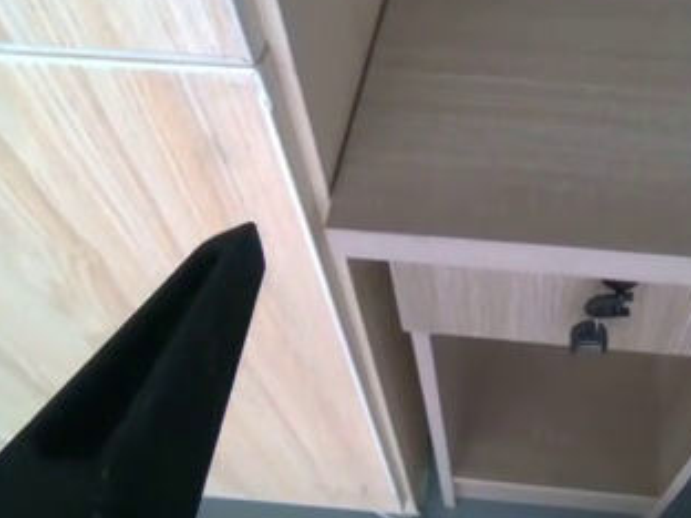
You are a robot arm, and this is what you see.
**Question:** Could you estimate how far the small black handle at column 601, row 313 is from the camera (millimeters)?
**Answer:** 425

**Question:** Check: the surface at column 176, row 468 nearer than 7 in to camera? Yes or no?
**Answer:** Yes.

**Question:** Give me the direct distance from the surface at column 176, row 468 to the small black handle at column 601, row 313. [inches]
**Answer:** 14.5

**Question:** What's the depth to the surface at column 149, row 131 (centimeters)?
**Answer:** 38.7

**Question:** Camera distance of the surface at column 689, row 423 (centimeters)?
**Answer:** 72.0

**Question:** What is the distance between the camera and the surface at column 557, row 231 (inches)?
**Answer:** 15.5

